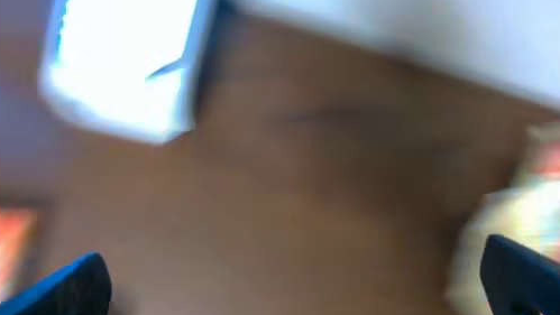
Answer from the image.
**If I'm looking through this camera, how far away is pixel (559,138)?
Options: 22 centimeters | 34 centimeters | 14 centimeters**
34 centimeters

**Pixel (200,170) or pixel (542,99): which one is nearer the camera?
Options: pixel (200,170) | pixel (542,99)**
pixel (200,170)

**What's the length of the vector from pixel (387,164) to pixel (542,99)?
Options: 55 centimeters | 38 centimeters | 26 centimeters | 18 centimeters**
18 centimeters

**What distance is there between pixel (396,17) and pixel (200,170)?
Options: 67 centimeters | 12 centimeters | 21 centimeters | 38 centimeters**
21 centimeters

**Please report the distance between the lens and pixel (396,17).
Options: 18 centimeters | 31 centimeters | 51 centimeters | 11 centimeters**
31 centimeters

